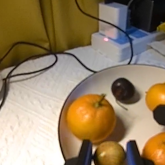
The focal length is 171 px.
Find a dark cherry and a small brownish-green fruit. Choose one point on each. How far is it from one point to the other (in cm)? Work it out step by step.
Dark cherry: at (122, 89), depth ≈ 18.4 cm
Small brownish-green fruit: at (109, 156), depth ≈ 12.0 cm
Difference in the image plane ≈ 5.6 cm
Depth difference = 18.4 − 12.0 = 6.4 cm
Distance = √(difference in the image plane² + depth difference²) = √(5.6² + 6.4²) = 8.5 cm
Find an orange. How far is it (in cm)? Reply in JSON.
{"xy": [162, 96], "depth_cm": 15.7}
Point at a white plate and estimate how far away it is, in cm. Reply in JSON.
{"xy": [137, 74], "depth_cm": 21.0}
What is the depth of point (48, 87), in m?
0.217
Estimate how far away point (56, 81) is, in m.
0.226
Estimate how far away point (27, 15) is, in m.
0.205
